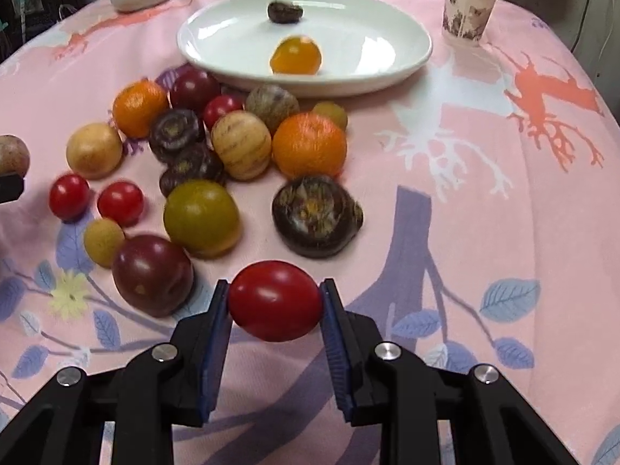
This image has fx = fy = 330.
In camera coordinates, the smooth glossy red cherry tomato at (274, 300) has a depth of 0.10 meters.
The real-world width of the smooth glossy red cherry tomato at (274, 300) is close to 0.03 meters.
